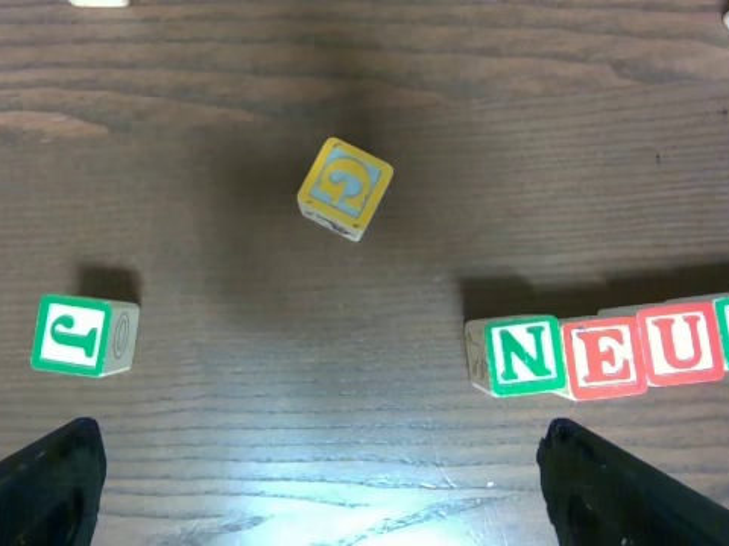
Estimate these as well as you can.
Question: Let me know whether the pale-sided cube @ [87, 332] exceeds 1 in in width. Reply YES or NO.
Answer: YES

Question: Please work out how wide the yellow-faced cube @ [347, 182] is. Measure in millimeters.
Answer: About 30 mm, judging by the image.

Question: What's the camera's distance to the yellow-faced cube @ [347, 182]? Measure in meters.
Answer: Somewhere near 0.198 m.

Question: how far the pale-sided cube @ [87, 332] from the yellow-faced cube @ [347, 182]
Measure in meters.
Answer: Approximately 0.120 m.

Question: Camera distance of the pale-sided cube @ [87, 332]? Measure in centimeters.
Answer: That's 19.6 cm.

